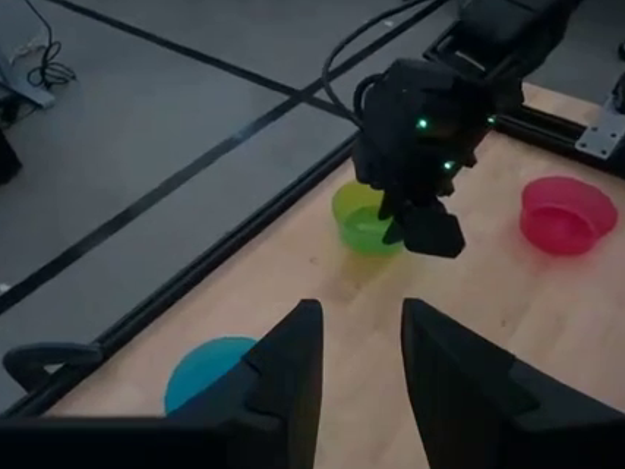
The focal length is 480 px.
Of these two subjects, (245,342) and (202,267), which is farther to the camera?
(202,267)

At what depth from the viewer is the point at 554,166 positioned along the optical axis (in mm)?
736

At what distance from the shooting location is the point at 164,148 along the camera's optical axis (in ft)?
6.777

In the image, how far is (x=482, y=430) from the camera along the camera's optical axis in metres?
0.065

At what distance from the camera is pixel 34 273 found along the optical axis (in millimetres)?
1617

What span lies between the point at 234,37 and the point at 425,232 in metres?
2.617

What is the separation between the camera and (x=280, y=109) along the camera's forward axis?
7.274 feet

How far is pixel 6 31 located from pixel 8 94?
30.15 inches

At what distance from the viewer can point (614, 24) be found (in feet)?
8.534

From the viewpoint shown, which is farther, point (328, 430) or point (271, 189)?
point (271, 189)

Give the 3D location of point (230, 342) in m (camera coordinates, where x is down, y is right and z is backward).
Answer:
(0.114, -0.086, -0.500)

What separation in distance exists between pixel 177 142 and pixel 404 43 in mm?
1358

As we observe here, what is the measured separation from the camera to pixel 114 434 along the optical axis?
3.5cm

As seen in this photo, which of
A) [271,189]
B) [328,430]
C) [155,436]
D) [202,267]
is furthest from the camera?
[271,189]

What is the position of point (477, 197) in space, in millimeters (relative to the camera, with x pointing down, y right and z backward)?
(-55, 245, -696)

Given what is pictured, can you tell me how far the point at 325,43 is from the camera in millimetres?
2639

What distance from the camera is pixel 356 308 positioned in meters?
0.570

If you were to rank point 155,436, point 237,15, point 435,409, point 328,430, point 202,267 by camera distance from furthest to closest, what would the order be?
point 237,15
point 202,267
point 328,430
point 435,409
point 155,436

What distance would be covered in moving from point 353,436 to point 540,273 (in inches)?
12.53

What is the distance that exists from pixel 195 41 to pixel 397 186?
2.618 meters

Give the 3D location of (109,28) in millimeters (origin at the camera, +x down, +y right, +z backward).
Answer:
(-1264, -1249, -2945)

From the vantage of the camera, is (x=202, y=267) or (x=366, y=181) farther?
(x=202, y=267)

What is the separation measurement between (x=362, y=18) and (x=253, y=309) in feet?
8.779
